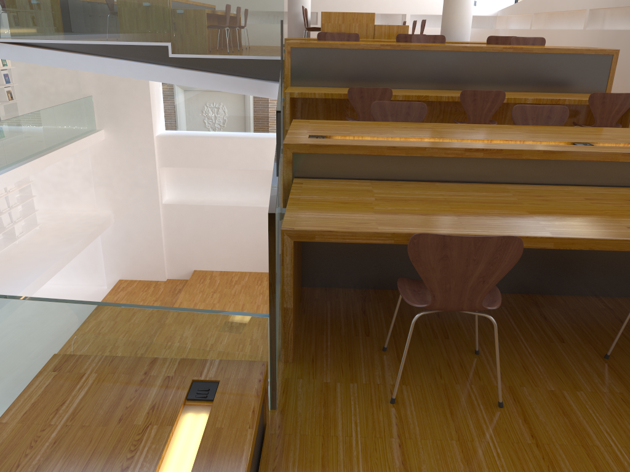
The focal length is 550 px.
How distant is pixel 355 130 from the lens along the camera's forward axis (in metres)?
3.12

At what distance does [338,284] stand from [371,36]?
5769 millimetres

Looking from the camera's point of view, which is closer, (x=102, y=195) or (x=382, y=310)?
(x=382, y=310)

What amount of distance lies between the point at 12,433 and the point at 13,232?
11.1m

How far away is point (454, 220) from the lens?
7.31 feet

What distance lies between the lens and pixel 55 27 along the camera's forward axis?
7679mm

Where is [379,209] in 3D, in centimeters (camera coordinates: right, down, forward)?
(28, -12, 235)

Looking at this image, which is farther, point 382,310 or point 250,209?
point 250,209

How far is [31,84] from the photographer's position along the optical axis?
12366 millimetres

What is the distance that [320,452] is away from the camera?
183 centimetres

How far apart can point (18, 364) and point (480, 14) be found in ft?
38.6

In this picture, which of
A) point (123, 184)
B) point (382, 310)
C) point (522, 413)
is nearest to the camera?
point (522, 413)

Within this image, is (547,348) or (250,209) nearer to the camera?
(547,348)

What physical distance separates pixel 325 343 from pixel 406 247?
29.4 inches

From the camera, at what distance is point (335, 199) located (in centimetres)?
247

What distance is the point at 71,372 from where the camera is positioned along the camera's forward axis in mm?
1831

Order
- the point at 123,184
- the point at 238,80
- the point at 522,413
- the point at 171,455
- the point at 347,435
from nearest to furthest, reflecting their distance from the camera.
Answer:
1. the point at 171,455
2. the point at 347,435
3. the point at 522,413
4. the point at 238,80
5. the point at 123,184

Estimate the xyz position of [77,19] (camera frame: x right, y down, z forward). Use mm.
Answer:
(-3329, -3036, 7637)

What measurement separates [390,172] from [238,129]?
1050 cm

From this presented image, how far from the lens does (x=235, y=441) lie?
1.54m

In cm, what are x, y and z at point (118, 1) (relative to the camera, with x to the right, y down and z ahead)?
(-271, -324, 754)

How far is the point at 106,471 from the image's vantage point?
4.68 ft

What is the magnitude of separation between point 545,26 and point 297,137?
8.40 meters
